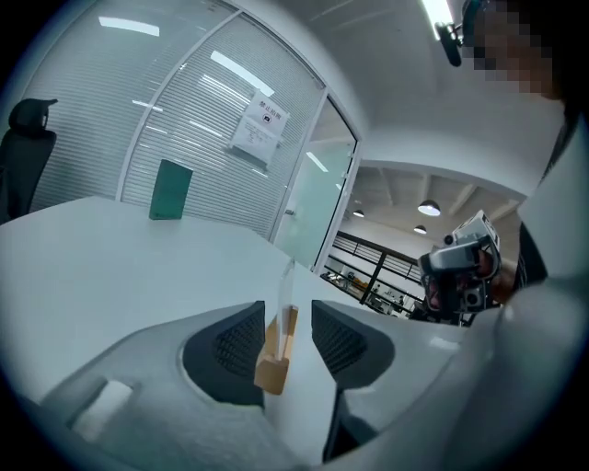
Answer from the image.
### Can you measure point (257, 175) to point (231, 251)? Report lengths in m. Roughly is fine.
0.70 metres

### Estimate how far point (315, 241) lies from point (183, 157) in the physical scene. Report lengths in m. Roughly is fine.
1.77 metres

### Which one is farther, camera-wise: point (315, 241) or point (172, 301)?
Point (315, 241)

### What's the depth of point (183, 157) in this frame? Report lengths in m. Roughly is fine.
0.63 metres

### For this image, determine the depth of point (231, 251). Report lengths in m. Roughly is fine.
0.48 metres

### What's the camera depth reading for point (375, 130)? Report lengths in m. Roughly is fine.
1.78 metres

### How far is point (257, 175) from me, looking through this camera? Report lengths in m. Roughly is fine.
0.97 metres

